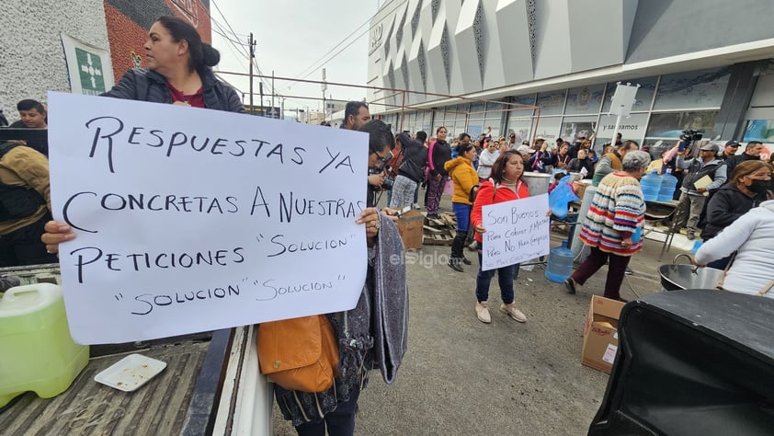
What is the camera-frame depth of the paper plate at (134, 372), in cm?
97.8
